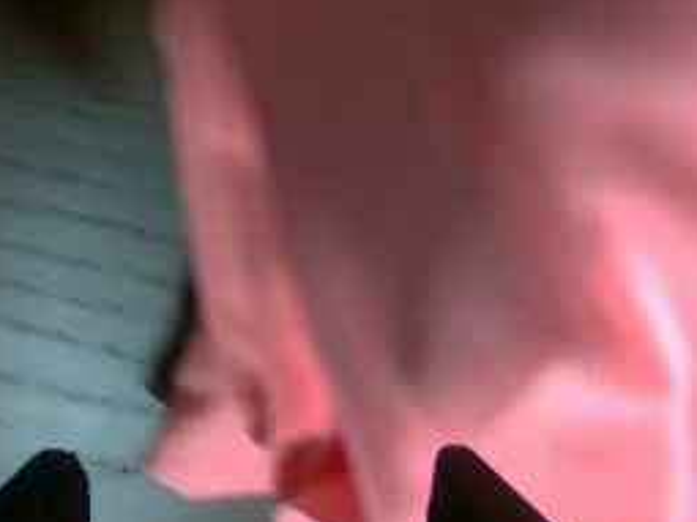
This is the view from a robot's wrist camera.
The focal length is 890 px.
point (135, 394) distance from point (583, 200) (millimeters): 84
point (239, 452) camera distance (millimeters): 167
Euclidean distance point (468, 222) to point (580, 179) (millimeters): 19
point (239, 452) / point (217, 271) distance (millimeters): 38
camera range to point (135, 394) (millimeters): 159
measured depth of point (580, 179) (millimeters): 145
